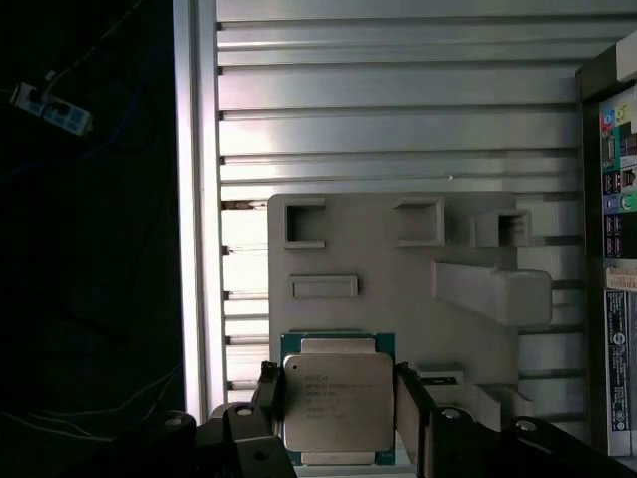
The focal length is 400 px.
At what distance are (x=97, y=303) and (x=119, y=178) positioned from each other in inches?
14.95

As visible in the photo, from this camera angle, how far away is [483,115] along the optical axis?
0.354m

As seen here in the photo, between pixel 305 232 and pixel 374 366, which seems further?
pixel 305 232

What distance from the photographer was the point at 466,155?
0.354 metres

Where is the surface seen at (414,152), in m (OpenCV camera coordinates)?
(0.085, -0.076, 0.353)

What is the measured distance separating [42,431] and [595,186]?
1488 millimetres

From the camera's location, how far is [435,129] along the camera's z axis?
13.90 inches

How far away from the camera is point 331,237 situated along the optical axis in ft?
1.128

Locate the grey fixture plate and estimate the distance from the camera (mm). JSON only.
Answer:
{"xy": [378, 260], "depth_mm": 344}

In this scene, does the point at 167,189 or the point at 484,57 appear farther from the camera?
the point at 167,189

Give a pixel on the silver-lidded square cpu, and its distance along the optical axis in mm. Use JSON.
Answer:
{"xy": [337, 402], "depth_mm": 149}

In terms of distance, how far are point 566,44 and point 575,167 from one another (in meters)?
0.109

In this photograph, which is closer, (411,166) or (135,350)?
(411,166)

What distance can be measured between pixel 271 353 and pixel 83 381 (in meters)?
1.106

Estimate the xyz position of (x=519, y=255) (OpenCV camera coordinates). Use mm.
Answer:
(179, 15, 352)

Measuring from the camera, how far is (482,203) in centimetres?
34.7

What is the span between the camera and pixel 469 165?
35.3 cm

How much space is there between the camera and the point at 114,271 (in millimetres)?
1172

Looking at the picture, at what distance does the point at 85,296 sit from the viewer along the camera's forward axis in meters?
1.169
